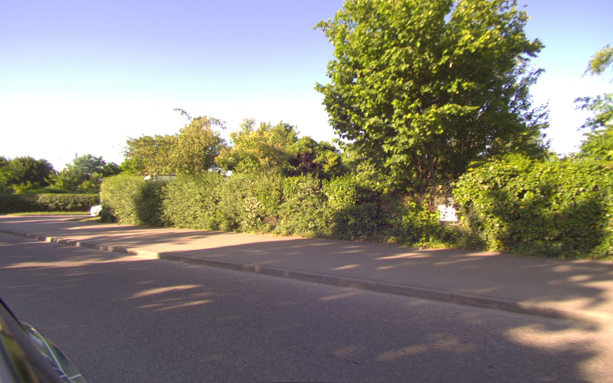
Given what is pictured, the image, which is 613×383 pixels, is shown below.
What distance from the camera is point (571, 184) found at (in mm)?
6513

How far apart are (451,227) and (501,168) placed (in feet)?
5.73

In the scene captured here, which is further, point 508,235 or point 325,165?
point 325,165

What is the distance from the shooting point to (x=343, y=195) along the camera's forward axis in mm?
9277

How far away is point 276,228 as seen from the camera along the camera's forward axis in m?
10.5

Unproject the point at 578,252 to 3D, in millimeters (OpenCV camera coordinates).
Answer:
(5333, 1167, 6148)

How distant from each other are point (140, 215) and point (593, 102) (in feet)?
52.9

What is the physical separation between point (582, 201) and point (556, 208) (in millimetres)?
494

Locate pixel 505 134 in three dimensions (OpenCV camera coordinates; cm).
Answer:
(581, -156, 908)

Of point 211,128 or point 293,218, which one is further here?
point 211,128

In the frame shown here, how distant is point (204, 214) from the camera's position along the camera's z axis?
12.4 meters

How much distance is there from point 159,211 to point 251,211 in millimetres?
5149

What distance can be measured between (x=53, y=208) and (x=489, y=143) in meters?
33.7

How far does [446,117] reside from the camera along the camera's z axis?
7.04m

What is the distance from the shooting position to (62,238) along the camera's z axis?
1070cm

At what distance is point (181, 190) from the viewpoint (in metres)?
12.8

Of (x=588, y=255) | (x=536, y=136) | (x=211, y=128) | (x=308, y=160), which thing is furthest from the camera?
(x=308, y=160)

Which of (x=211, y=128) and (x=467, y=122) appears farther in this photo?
(x=211, y=128)

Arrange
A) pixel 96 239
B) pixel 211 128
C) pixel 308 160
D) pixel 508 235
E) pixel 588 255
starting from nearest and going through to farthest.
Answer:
pixel 588 255 < pixel 508 235 < pixel 96 239 < pixel 211 128 < pixel 308 160

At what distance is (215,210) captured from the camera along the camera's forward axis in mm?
12190

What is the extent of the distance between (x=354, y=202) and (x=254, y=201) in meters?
3.72

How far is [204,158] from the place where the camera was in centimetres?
1277

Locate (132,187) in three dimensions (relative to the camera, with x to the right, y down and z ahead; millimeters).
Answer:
(-7818, -144, 14675)
